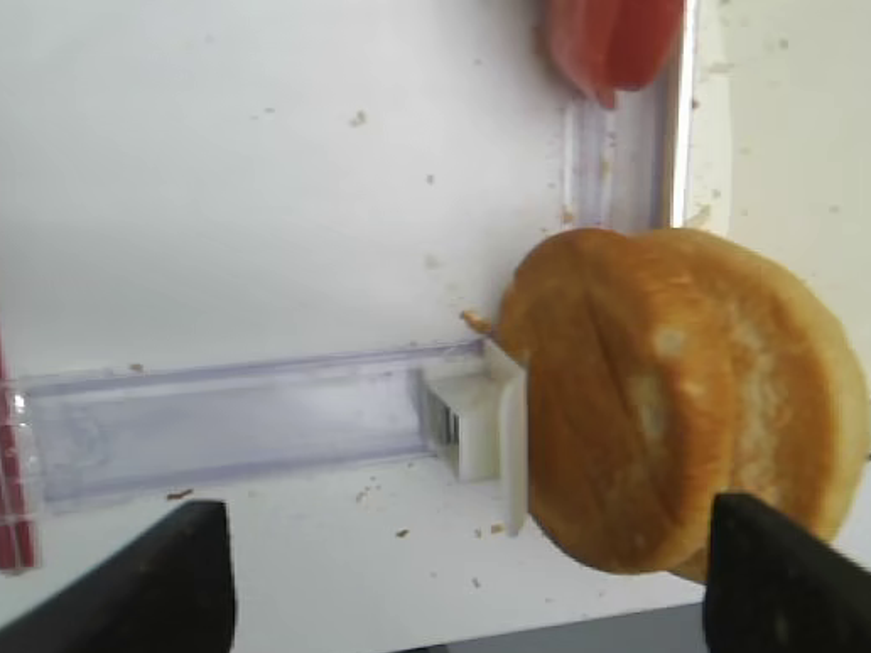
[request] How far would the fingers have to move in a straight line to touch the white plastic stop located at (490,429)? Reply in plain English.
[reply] Distance from the fingertips to the white plastic stop located at (490,429): 9.0 centimetres.
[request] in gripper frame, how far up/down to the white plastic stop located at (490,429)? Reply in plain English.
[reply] Move the gripper 2.2 centimetres down.
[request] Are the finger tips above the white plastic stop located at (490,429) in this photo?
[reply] No.
